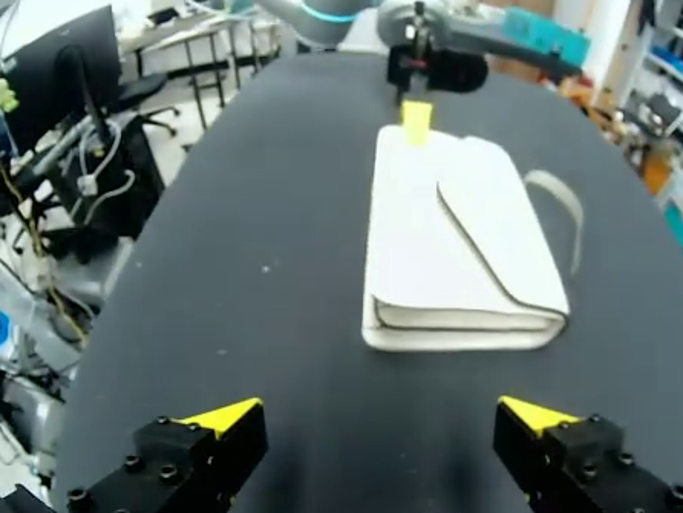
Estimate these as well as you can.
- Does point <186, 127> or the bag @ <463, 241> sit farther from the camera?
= point <186, 127>
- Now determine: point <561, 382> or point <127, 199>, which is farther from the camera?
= point <127, 199>
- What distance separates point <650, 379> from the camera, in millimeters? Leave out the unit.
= 169
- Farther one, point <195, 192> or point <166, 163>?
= point <166, 163>
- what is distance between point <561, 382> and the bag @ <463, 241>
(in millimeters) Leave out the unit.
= 128
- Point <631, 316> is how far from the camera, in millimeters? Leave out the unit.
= 212
